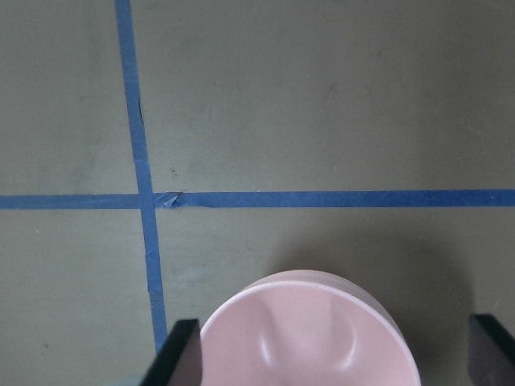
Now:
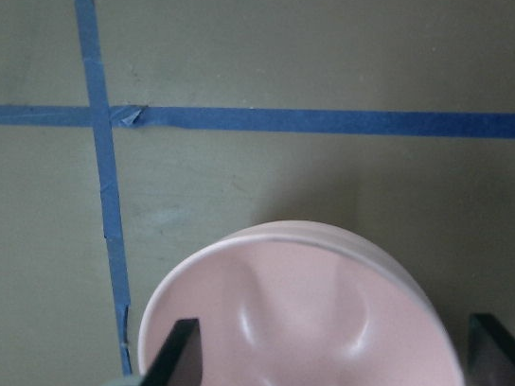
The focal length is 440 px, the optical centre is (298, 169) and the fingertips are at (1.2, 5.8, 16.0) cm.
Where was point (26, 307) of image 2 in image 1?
[81, 350]
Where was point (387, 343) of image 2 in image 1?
[369, 358]
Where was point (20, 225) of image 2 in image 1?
[80, 285]
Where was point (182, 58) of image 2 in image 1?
[207, 159]
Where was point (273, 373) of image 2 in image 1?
out of view
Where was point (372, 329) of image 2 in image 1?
[358, 349]
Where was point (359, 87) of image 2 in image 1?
[333, 175]
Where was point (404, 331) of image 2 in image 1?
[379, 348]
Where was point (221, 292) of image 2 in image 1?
[245, 327]
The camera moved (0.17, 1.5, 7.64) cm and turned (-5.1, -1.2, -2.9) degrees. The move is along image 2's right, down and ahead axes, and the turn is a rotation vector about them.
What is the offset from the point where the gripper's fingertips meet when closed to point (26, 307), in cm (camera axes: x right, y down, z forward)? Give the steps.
In image 1: (81, 350)
Lens distortion: small
Corrected for the turn = (81, 350) rotated by (5.1, 1.2, 2.9) degrees = (91, 294)
Shift in x = 91 − 26 = 65 px
Pixels from centre = 91 − 298 = -207 px
Depth = (focal length × move right − pixels from centre × move ahead) ÷ shift = (440 × 0.17 − (-207) × 7.64) ÷ 65 = (74.8 − (-1581.48)) ÷ 65 = 1656.28 ÷ 65 = 25.5 cm
Right of the camera = (x − centre x) × depth ÷ focal length = (26 − 298) × 25.5 ÷ 440 = -15.8 cm
Down from the camera = (y − centre y) × depth ÷ focal length = (307 − 169) × 25.5 ÷ 440 = 8.0 cm
Offset = (right, down, depth) − fingertips = (-15.8, 8.0, 25.5) − (1.2, 5.8, 16.0) = (-17.0, 2.2, 9.5) cm
Between the fingers? no
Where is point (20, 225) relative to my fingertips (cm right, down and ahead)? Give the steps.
In image 1: (80, 285)
Lens distortion: small
Corrected for the turn = (80, 285) rotated by (5.1, 1.2, 2.9) degrees = (91, 232)
Shift in x = 91 − 20 = 71 px
Pixels from centre = 91 − 298 = -207 px
Depth = (focal length × move right − pixels from centre × move ahead) ÷ shift = (440 × 0.17 − (-207) × 7.64) ÷ 71 = (74.8 − (-1581.48)) ÷ 71 = 1656.28 ÷ 71 = 23.3 cm
Right of the camera = (x − centre x) × depth ÷ focal length = (20 − 298) × 23.3 ÷ 440 = -14.7 cm
Down from the camera = (y − centre y) × depth ÷ focal length = (225 − 169) × 23.3 ÷ 440 = 3.0 cm
Offset = (right, down, depth) − fingertips = (-14.7, 3.0, 23.3) − (1.2, 5.8, 16.0) = (-15.9, -2.8, 7.3) cm
Between the fingers? no
